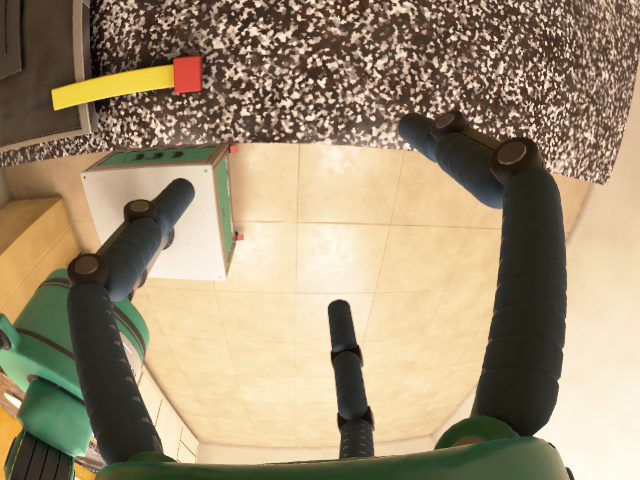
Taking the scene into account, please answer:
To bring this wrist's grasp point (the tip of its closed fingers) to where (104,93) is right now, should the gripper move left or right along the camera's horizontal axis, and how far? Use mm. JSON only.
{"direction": "left", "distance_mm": 214}

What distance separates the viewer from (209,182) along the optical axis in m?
0.933

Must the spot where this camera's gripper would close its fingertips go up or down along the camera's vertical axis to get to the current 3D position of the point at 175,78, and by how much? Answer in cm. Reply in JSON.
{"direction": "up", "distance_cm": 14.1}

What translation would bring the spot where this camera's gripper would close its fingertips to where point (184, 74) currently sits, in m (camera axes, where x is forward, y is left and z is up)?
(0.074, 0.124, 0.144)

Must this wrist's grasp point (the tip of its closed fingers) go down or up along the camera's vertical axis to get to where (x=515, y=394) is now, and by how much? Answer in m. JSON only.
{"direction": "down", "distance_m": 0.037}

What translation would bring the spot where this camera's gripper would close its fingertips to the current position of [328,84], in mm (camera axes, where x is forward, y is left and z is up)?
(114, -14, 144)

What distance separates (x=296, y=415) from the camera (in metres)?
2.560

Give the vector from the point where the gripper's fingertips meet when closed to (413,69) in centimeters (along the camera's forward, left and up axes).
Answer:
(10.7, -10.3, 16.5)

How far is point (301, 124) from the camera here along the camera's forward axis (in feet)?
0.994

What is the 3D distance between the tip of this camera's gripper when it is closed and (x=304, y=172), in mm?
1141

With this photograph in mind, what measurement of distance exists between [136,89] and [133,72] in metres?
0.018

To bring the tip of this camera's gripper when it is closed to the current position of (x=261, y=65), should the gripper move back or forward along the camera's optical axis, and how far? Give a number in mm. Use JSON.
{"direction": "forward", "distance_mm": 99}

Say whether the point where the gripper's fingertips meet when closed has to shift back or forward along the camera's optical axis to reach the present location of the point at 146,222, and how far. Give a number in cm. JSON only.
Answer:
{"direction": "back", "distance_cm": 5.8}

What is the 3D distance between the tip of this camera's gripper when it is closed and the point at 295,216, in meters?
1.230

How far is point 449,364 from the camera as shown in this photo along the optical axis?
87.99 inches

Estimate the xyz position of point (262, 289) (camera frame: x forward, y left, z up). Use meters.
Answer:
(1.624, 0.313, -0.270)

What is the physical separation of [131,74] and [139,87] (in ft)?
0.055

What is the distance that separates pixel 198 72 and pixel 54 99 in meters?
0.168

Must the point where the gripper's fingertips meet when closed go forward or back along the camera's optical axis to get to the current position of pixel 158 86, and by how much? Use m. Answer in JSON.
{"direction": "forward", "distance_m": 0.081}

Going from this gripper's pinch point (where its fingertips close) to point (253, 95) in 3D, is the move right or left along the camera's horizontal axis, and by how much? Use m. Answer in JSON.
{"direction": "left", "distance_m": 0.063}
